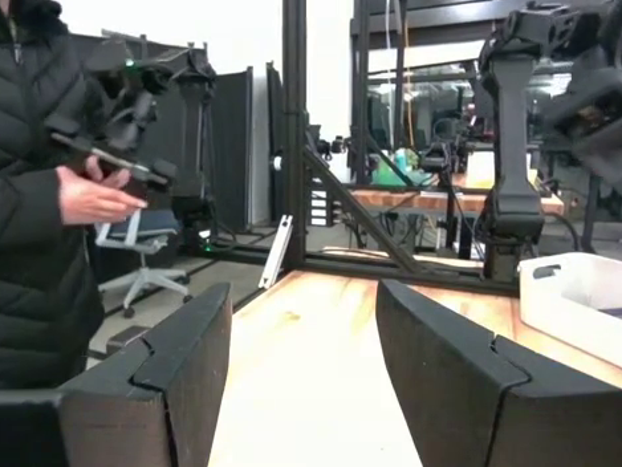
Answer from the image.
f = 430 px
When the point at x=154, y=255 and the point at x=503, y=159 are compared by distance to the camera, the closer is the point at x=503, y=159.
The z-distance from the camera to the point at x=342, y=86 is 3531 millimeters.
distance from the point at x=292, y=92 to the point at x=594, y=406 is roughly 768 millimeters
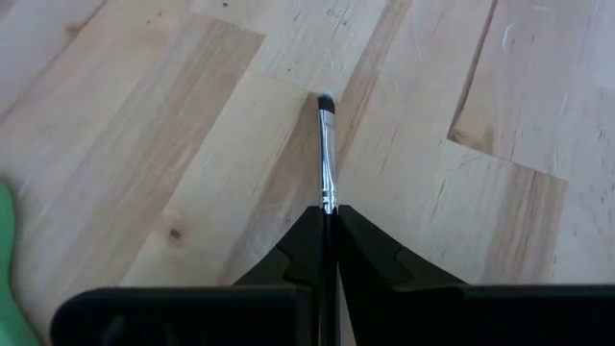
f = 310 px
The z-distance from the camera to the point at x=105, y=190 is 124 millimeters.
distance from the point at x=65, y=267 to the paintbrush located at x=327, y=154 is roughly 107 millimeters
